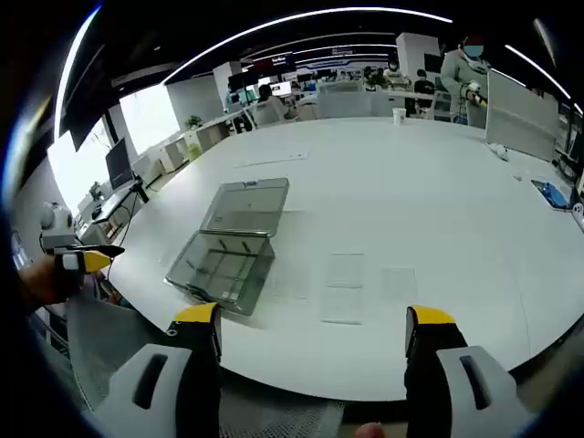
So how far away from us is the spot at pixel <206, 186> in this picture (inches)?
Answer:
Around 23.5 in.
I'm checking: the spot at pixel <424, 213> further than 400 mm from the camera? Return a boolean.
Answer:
False
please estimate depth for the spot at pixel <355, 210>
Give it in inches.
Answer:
Around 14.1 in.
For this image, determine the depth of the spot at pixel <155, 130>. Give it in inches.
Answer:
Around 123.9 in.
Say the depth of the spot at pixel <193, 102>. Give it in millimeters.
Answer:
Around 3967 mm.
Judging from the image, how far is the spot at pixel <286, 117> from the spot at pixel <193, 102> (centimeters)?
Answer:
Around 408.1 cm.
